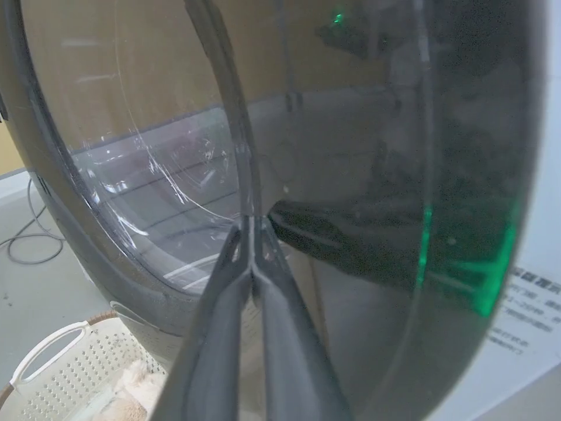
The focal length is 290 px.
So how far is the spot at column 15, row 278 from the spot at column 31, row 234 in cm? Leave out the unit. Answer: 16.8
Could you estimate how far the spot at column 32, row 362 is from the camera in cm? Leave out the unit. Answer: 35.3
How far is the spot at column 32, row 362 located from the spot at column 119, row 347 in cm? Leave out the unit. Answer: 13.1
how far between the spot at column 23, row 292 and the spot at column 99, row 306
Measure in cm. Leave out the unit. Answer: 20.1
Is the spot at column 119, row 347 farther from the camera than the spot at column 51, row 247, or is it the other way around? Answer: spot at column 51, row 247
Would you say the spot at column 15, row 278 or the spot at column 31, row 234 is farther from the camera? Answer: spot at column 31, row 234
